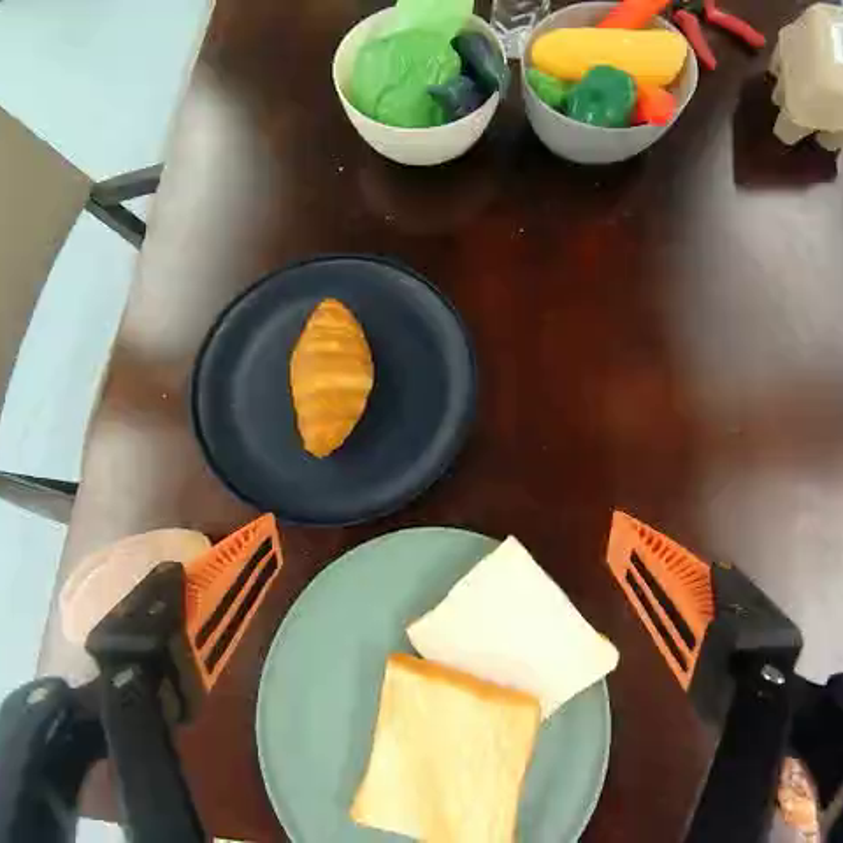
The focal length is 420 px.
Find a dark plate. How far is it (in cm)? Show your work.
Pixel: (425, 389)
Opposite edges: (190, 390), (475, 390)
Span in pixels = 475 - 190 = 285 px
True span ≈ 25.4 cm
Distance = focal length × true span / span in pixels = 420 × 25.4 / 285 = 37.4 cm
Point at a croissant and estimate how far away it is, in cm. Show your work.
Pixel: (332, 374)
Opposite edges: (331, 299), (331, 452)
Span in pixels = 452 - 299 = 153 px
True span ≈ 13.6 cm
Distance = focal length × true span / span in pixels = 420 × 13.6 / 153 = 37.3 cm
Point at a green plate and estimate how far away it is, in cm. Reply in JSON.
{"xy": [304, 703], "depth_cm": 31.8}
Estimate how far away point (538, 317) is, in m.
0.399
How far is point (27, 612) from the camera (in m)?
1.051
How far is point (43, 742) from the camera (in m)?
0.089
